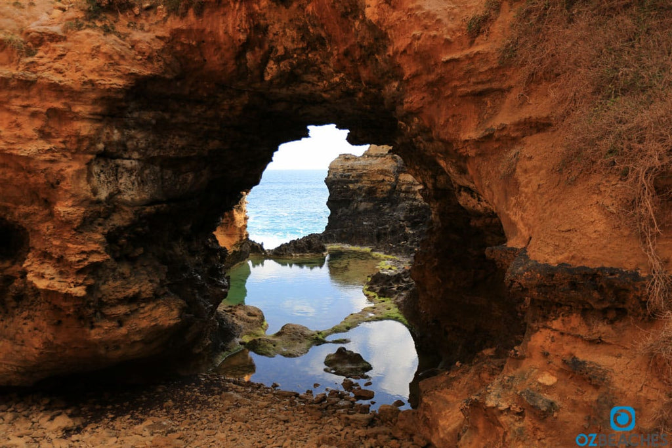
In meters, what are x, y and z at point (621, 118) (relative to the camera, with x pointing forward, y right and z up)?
(4.37, 2.84, 1.05)

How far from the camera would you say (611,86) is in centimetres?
473

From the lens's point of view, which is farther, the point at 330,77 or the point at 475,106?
the point at 330,77

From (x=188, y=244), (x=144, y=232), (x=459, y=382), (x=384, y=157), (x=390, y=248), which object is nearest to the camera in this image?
(x=459, y=382)

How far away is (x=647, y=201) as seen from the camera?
3895 mm

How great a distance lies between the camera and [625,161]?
422cm

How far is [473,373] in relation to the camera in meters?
6.72

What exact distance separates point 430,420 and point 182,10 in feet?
25.2

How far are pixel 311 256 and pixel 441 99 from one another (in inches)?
922

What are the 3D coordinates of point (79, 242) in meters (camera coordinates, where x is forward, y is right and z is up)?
(7.23, -4.23, -0.30)

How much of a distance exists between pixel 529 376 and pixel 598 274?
1.22 m

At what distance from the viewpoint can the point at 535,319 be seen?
4684 millimetres

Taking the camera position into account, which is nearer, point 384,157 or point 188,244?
point 188,244

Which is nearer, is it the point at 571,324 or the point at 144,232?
the point at 571,324

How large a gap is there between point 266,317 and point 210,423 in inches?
324

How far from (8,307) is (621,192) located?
378 inches

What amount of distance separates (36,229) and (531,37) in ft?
26.3

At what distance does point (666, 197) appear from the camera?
13.0 ft

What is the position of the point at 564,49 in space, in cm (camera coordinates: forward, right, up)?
(518, 270, 206)

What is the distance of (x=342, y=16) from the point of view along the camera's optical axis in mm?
6754

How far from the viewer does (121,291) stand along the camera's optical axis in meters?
7.94

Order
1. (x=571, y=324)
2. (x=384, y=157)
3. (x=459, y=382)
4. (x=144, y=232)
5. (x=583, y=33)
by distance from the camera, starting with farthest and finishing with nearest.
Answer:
(x=384, y=157), (x=144, y=232), (x=459, y=382), (x=583, y=33), (x=571, y=324)

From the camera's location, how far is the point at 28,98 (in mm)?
6926
